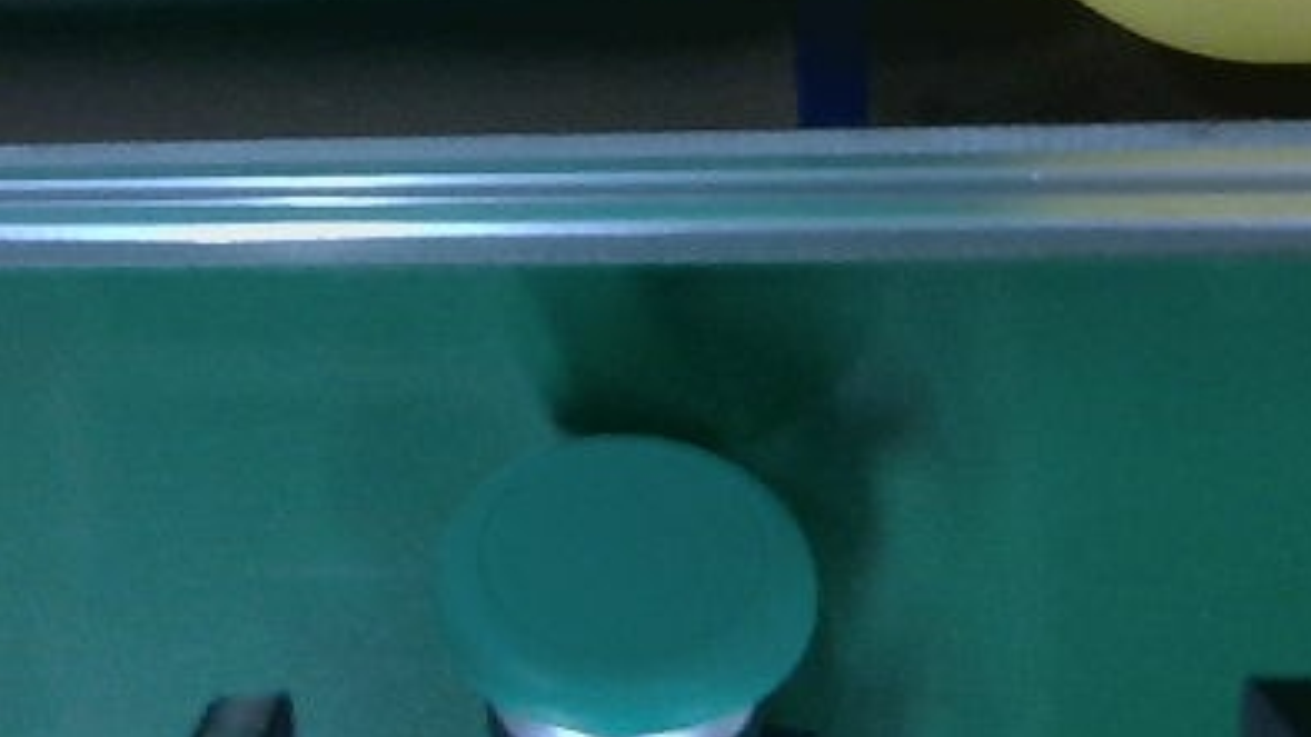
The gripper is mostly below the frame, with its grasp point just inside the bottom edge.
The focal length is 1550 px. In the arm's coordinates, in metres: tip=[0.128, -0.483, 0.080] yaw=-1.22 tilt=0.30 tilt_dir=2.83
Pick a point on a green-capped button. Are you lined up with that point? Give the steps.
Green-capped button: at (625, 588)
Going straight down, the gripper lands at: (758, 721)
Gap right in the image ≈ -0.014 m
Gap up in the image ≈ 0.014 m
Image right, in the arm's axes = (cos(yaw), sin(yaw)) = (cos(-1.22), sin(-1.22)) = (0.344, -0.939)
Image up, in the arm's axes = (-sin(yaw), cos(yaw)) = (0.939, 0.344)
Move = gap right * image right + gap up * image up = -0.014 * (0.344, -0.939) + 0.014 * (0.939, 0.344) = (0.008, 0.018) m
New position = tip + move = (0.128, -0.483) + (0.008, 0.018) = (0.136, -0.465) m
Distance to move = sqrt(0.008^2 + 0.018^2) = 0.01970 m
Lined up (within 0.02 m)? 0.01970 < 0.02, so yes
